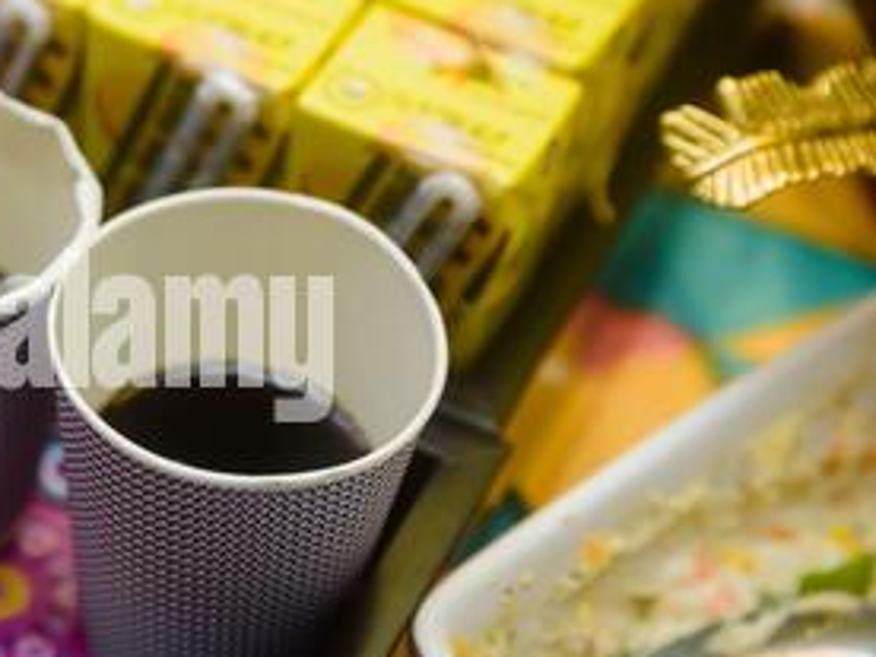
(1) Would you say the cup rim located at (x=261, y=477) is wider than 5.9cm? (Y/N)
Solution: Y
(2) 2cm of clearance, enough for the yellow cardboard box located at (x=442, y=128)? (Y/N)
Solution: N
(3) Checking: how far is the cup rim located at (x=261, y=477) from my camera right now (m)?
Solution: 0.522
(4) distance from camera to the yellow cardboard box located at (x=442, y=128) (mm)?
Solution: 592
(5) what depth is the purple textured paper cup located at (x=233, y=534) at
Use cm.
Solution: 52.9
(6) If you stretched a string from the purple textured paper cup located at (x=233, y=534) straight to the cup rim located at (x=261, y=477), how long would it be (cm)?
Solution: 1.5
